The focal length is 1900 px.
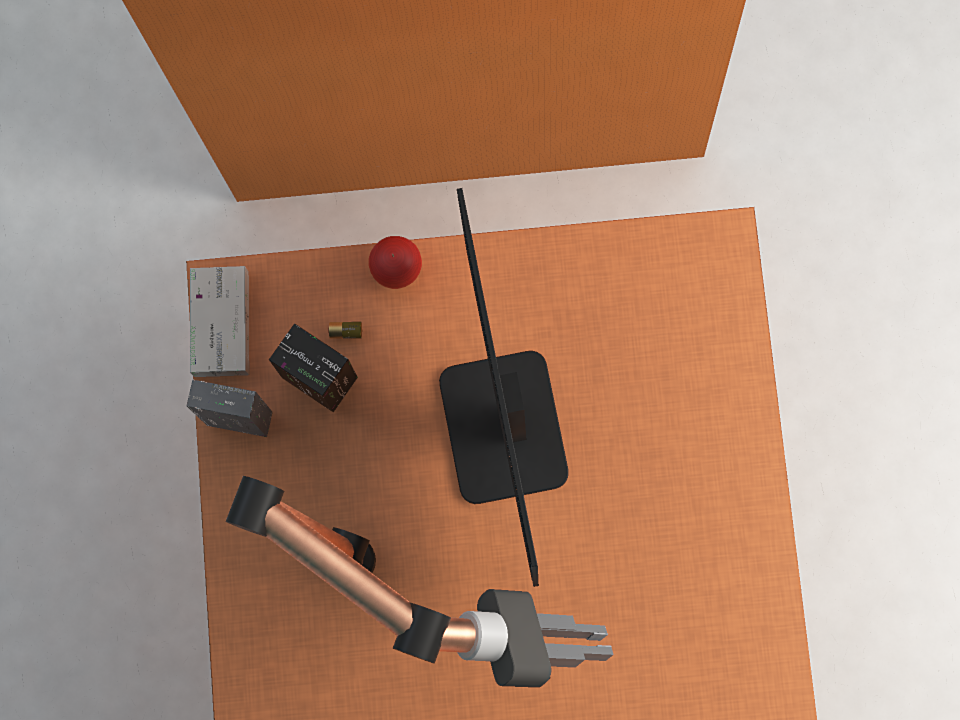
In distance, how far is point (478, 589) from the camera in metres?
2.90

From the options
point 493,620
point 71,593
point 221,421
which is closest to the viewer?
point 493,620

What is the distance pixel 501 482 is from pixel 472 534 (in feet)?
0.30

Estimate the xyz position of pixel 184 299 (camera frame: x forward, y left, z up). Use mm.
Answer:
(3721, 577, 118)

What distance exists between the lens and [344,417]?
2961mm

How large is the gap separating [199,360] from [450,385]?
390mm

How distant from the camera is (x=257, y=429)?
2.89 meters

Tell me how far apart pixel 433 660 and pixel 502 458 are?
20.81 inches

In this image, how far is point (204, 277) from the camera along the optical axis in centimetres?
297.2

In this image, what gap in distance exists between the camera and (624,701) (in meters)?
2.86

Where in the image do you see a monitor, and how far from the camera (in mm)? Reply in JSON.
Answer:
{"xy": [483, 423], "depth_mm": 2941}

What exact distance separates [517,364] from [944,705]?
3.814ft

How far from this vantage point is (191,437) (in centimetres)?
366.6

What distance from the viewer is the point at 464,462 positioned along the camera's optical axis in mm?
2930

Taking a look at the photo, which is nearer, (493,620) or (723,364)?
(493,620)

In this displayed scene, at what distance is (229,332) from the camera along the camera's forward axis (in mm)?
2953

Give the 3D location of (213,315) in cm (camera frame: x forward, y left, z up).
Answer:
(296.0, 41.4, 6.9)
